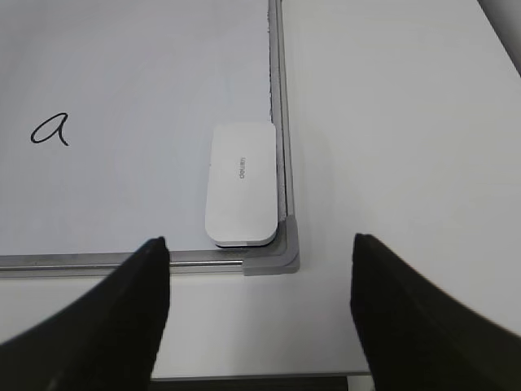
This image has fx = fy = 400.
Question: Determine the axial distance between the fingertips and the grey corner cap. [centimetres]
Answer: 17.0cm

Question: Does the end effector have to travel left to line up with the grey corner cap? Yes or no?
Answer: No

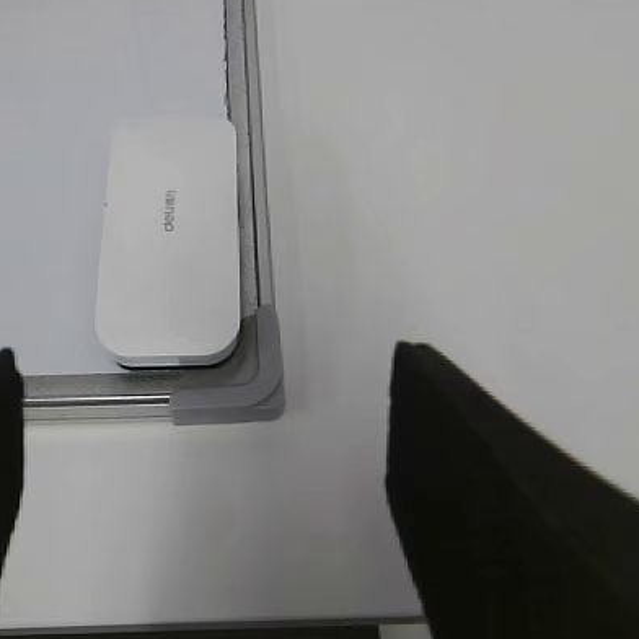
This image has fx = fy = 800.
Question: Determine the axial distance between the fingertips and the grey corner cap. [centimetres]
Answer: 17.1cm

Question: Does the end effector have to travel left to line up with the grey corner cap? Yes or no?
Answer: No

